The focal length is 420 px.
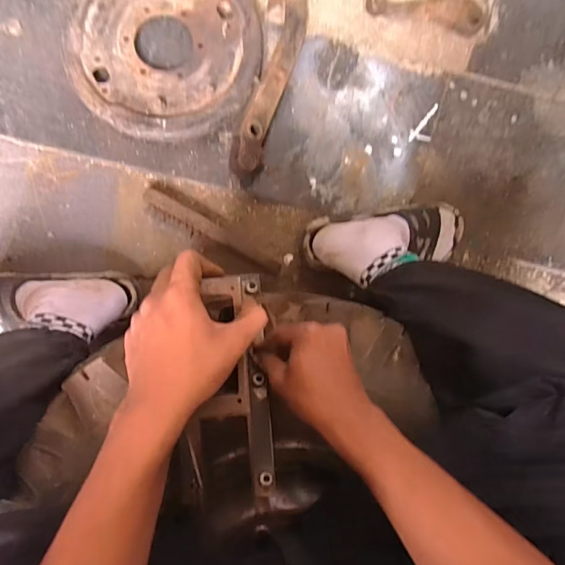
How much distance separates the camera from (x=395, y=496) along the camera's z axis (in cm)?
33.1

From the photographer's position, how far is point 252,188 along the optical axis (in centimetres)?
68.1

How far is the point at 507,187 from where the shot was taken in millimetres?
718

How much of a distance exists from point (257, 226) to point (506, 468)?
0.471 m

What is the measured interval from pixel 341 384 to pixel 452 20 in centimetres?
61.4

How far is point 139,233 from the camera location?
651 millimetres

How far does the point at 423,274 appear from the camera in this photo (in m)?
0.517

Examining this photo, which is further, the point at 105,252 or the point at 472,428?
the point at 105,252

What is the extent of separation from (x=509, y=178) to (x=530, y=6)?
0.281 m

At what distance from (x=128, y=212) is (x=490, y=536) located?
0.609 meters

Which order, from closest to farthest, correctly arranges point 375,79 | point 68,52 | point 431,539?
point 431,539 < point 68,52 < point 375,79

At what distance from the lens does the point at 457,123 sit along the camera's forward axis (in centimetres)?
72.1

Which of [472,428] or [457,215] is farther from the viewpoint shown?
[457,215]

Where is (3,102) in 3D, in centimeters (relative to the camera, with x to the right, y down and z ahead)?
(-41.7, -26.6, 63.2)

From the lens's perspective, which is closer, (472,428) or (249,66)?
(472,428)

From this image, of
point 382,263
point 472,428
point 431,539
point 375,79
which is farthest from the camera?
point 375,79

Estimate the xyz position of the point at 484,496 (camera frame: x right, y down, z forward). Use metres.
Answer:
(0.195, 0.207, 0.391)

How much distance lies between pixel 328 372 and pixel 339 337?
42 millimetres

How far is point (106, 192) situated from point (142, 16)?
0.264 meters

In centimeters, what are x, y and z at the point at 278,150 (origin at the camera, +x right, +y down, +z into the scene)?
(-0.8, -20.8, 68.5)

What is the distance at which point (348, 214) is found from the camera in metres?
0.690

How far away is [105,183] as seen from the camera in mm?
653

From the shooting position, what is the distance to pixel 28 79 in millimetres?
636
